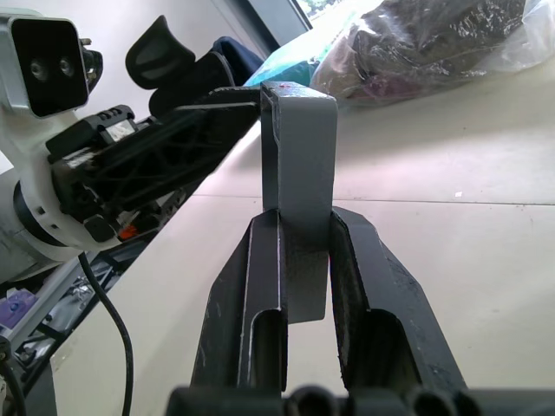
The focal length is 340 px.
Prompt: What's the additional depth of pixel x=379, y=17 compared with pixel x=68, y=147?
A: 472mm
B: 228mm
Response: B: 228mm

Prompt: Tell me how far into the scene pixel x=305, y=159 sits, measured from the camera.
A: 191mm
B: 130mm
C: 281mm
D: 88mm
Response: D: 88mm

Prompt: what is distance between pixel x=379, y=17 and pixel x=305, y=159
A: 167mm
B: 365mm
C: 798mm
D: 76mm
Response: B: 365mm

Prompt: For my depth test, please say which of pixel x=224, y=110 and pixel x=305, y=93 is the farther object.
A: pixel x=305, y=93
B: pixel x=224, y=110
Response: B: pixel x=224, y=110

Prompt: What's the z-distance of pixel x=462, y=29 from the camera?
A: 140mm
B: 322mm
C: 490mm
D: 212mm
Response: B: 322mm

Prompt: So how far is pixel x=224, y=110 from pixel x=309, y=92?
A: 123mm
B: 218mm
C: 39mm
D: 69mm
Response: C: 39mm

